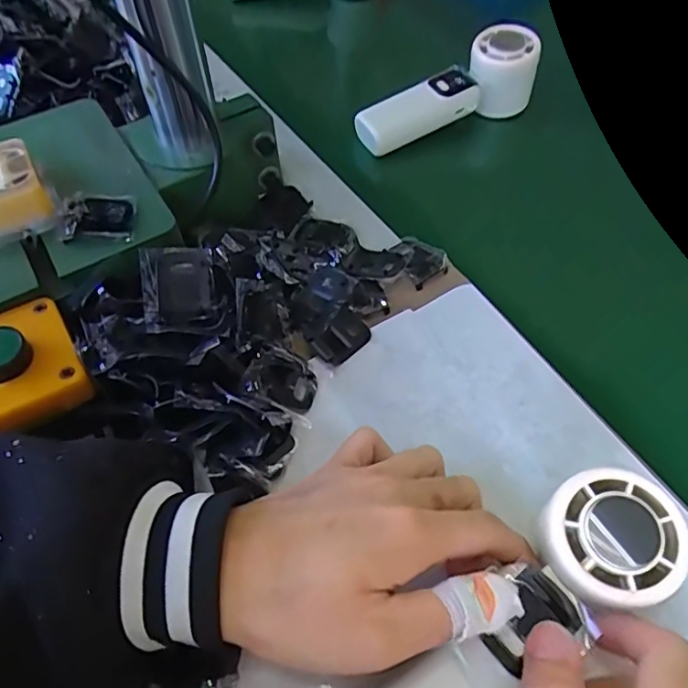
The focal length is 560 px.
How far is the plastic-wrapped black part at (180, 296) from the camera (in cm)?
32.0
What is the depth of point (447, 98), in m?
0.45
